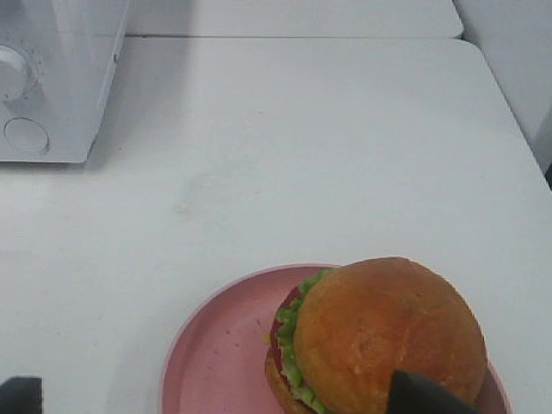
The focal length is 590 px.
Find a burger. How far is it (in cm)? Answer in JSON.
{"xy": [363, 321], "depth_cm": 30.6}
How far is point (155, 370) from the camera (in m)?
0.41
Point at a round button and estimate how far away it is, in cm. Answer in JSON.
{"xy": [26, 136], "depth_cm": 49.7}
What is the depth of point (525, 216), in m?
0.50
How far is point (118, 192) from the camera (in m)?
0.52
